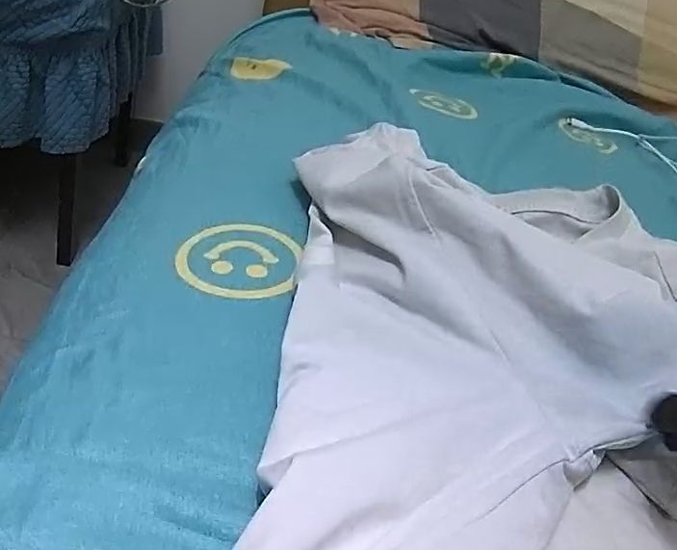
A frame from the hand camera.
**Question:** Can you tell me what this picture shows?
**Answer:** A white shirt lies on a bed covered with a teal sheet printed with yellow smiley faces, with a checked fabric at the far end and a blue ruffled cover off to the left.

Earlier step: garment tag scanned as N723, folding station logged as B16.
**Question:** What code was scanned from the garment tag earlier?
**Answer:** N723

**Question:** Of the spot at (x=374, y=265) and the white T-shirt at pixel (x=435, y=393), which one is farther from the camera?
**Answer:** the spot at (x=374, y=265)

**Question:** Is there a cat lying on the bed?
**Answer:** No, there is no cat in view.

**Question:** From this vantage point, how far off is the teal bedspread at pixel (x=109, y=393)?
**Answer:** ~30.2 centimeters

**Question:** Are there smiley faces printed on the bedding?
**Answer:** Yes, yellow ones.

